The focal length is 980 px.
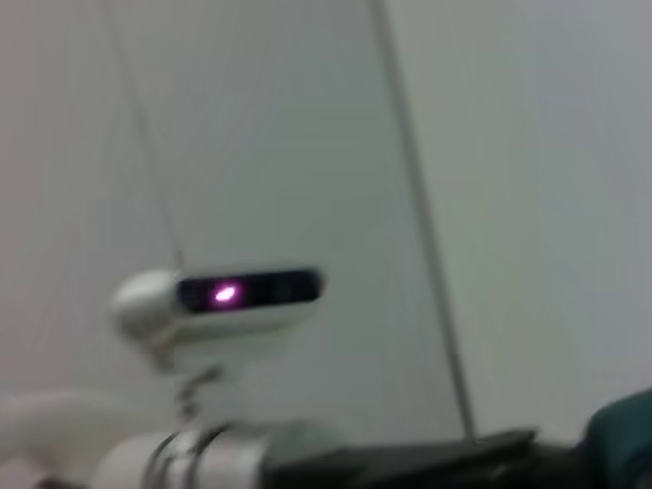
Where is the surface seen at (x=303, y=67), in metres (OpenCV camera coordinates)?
(-0.030, -0.235, 1.321)

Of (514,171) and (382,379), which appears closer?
(514,171)

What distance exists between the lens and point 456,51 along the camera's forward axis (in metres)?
1.119

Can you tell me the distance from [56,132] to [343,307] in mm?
439

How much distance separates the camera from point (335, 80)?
1329 millimetres

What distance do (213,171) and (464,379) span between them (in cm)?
44.8

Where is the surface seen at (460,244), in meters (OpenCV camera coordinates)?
(0.172, 0.000, 1.245)

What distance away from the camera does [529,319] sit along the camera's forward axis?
110.7cm

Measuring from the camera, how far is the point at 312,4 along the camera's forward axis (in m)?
1.314

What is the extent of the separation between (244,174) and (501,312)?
1.297 ft

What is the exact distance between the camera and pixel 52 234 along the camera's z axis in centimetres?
131.0

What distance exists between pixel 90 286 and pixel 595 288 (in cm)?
69.2

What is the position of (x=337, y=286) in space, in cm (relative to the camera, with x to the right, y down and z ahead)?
(1.6, 5.9, 136.0)

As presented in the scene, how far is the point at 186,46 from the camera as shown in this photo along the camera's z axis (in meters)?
1.298

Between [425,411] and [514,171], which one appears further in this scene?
[425,411]

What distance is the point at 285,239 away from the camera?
4.410ft

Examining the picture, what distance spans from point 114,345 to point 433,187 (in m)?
0.475

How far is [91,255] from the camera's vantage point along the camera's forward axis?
131.9 cm

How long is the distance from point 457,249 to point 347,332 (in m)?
0.212

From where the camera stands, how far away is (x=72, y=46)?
128.1cm
